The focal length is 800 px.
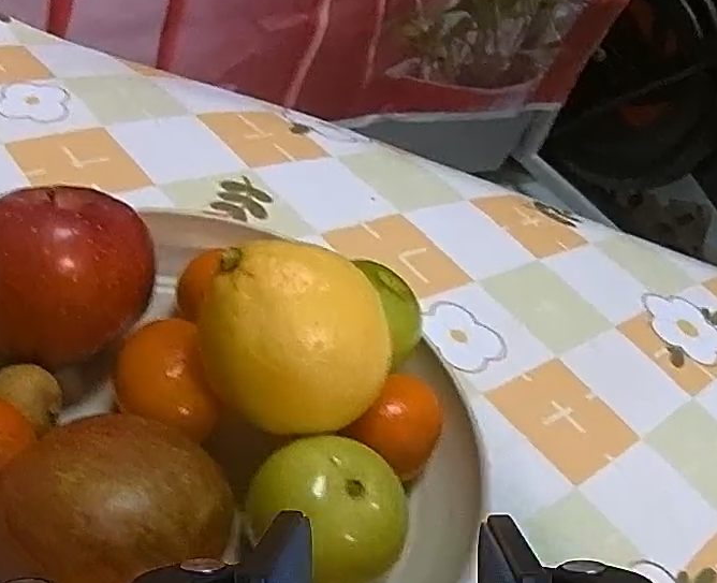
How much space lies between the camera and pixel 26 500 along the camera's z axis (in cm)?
16.9

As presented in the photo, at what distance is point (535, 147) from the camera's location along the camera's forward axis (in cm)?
142.9

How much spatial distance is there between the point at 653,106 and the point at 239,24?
81.9 centimetres

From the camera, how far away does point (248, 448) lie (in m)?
0.241

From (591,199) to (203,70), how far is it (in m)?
0.872

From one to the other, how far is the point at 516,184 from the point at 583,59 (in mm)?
265

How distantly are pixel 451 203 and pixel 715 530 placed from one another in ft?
0.735

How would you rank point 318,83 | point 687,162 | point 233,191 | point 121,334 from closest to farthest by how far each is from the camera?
1. point 121,334
2. point 233,191
3. point 318,83
4. point 687,162

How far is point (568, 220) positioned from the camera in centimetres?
47.7

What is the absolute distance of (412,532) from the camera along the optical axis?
25.7cm

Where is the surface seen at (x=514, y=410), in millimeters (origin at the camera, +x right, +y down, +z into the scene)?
(65, 50, 331)

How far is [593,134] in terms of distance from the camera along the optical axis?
56.83 inches

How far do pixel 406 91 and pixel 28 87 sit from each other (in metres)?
0.776

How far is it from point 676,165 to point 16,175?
125.0 cm

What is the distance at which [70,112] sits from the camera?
39.2 cm

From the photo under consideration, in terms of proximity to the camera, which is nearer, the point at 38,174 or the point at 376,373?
the point at 376,373

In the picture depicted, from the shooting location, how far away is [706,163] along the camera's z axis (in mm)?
1355

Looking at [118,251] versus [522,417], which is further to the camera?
[522,417]

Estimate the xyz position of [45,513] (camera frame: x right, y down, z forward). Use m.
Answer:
(-0.071, 0.049, 0.166)

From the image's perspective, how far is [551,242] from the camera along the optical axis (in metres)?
0.448

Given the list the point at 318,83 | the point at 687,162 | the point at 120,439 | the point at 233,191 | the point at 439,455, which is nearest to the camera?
the point at 120,439

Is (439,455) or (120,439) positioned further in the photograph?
(439,455)

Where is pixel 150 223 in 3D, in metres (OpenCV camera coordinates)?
(-0.081, -0.027, 0.305)
